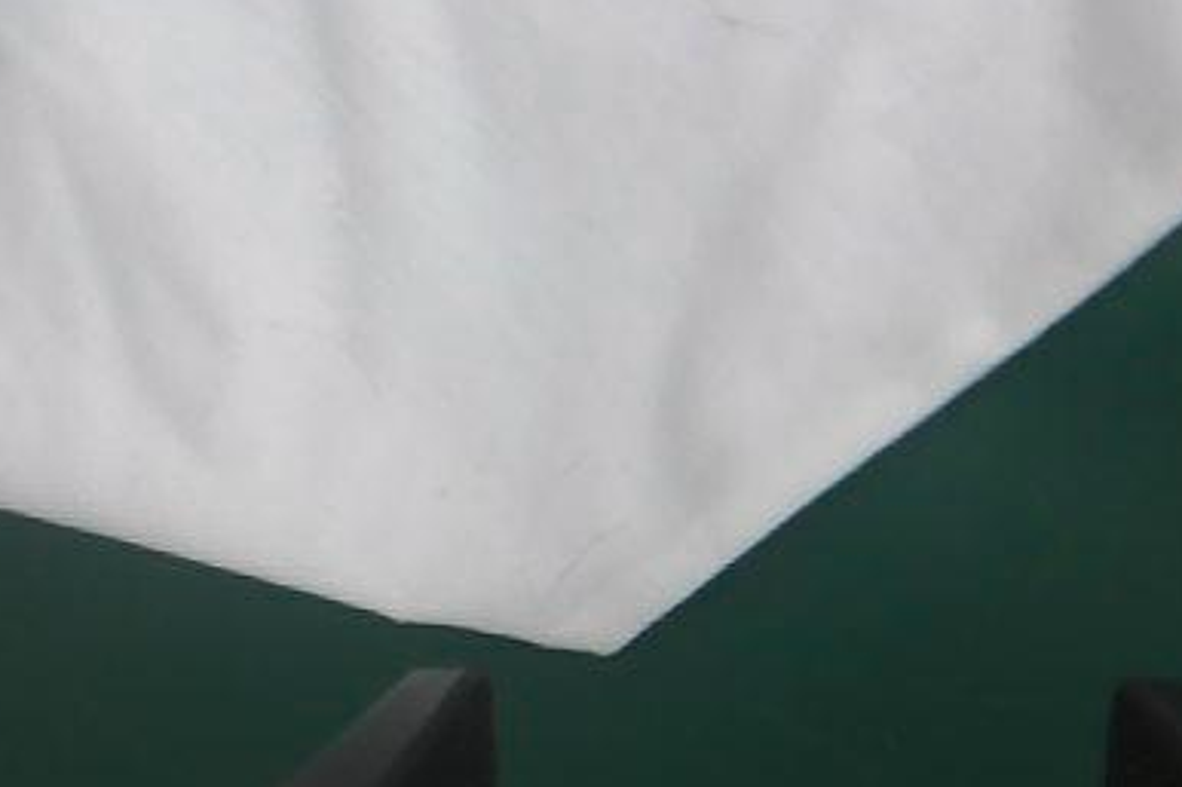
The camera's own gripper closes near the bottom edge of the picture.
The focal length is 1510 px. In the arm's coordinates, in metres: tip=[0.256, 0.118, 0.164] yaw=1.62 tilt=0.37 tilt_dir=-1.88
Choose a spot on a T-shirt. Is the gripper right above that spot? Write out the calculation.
T-shirt: pixel (540, 182)
Spot straight below the gripper: (1011, 486)
Offset right in the image ≈ -0.070 m
Offset up in the image ≈ 0.038 m
Image right, in the arm's axes = (cos(yaw), sin(yaw)) = (cos(1.62), sin(1.62)) = (-0.049, 0.999)
Image up, in the arm's axes = (-sin(yaw), cos(yaw)) = (-0.999, -0.049)
Move = offset right * image right + offset up * image up = -0.070 * (-0.049, 0.999) + 0.038 * (-0.999, -0.049) = (-0.035, -0.072) m
New position = tip + move = (0.256, 0.118) + (-0.035, -0.072) = (0.221, 0.046) m
Length of the move = sqrt((-0.035)^2 + (-0.072)^2) = 0.080 m
Lined up (within 0.02 m)? 0.080 >= 0.02, so no
